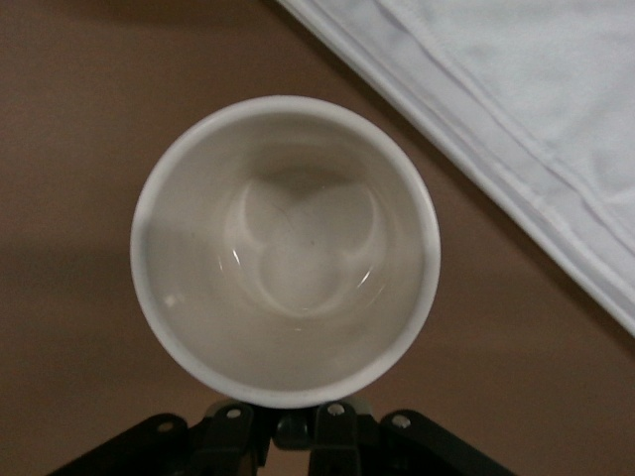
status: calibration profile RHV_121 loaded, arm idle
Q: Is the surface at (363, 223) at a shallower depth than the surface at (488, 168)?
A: yes
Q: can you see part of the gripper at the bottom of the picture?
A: yes, you can
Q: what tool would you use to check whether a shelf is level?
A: a spirit level
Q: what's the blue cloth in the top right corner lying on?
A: the cloth is actually white, and it's lying on a brown surface.
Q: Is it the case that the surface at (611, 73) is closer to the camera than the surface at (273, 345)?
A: no
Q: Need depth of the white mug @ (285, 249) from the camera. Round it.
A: 0.19 m
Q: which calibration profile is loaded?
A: RHV_121
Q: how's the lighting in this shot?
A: it's fairly dim and soft, with a few small bright glints.
